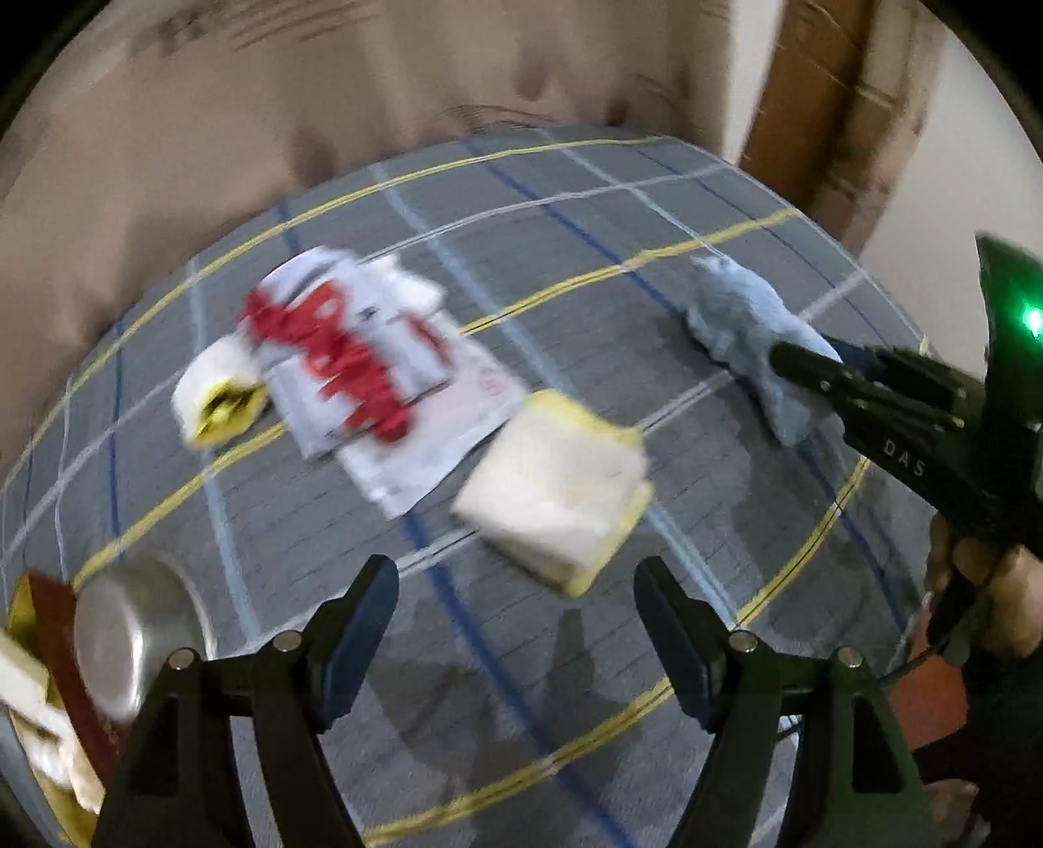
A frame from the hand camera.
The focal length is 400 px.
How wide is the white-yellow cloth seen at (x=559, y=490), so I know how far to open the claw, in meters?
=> The white-yellow cloth seen at (x=559, y=490): about 0.073 meters.
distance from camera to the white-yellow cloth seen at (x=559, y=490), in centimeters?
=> About 16.3 centimeters from the camera.
